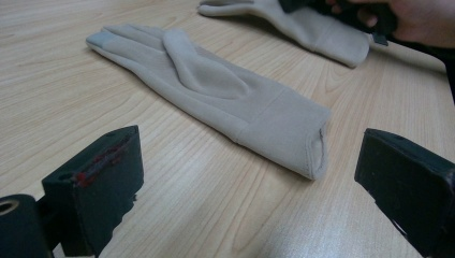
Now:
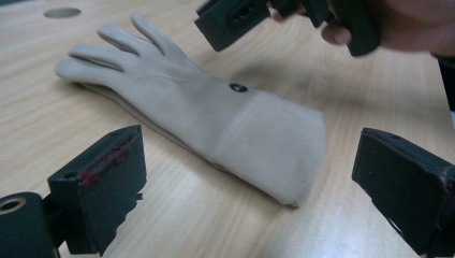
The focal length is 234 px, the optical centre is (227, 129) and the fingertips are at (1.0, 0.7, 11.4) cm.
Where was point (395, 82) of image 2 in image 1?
[405, 86]
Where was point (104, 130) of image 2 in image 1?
[121, 99]
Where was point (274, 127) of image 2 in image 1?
[288, 118]
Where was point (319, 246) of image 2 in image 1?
[330, 224]
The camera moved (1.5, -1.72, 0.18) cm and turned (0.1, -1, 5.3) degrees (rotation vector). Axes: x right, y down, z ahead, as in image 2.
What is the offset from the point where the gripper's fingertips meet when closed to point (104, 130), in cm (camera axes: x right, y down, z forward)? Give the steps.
In image 1: (121, 99)
Lens distortion: small
Corrected for the turn = (121, 99) rotated by (-0.1, 1, -5.3) degrees = (124, 109)
Shift in y = 109 - 130 = -21 px
Pixels from centre = 109 - 129 = -20 px
Depth = (focal length · move down - pixels from centre · move ahead) / shift = (234 · (-1.72) - (-20) · 0.18) / (-21) = (-402.48 - (-3.6)) / (-21) = -398.88 / (-21) = 19.0 cm
Right of the camera = (x - centre x) · depth / focal length = (104 - 227) · 19.0 / 234 = -10.0 cm
Down from the camera = (y - centre y) · depth / focal length = (130 - 129) · 19.0 / 234 = 0.1 cm
From the fingertips = (right, down, depth) - fingertips = (-10.0, 0.1, 19.0) - (1.0, 0.7, 11.4) = (-11.0, -0.6, 7.6) cm
Is that point where the fingertips would close? no
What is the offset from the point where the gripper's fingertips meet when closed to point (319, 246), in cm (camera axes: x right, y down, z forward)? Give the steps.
In image 1: (330, 224)
Lens distortion: small
Corrected for the turn = (330, 224) rotated by (-0.1, 1, -5.3) degrees = (343, 215)
Shift in y = 215 - 246 = -31 px
Pixels from centre = 215 - 129 = 86 px
Depth = (focal length · move down - pixels from centre · move ahead) / shift = (234 · (-1.72) - 86 · 0.18) / (-31) = (-402.48 - 15.48) / (-31) = -417.96 / (-31) = 13.5 cm
Right of the camera = (x - centre x) · depth / focal length = (319 - 227) · 13.5 / 234 = 5.3 cm
Down from the camera = (y - centre y) · depth / focal length = (246 - 129) · 13.5 / 234 = 6.8 cm
From the fingertips = (right, down, depth) - fingertips = (5.3, 6.8, 13.5) - (1.0, 0.7, 11.4) = (4.3, 6.1, 2.1) cm
Is that point where the fingertips would close? no
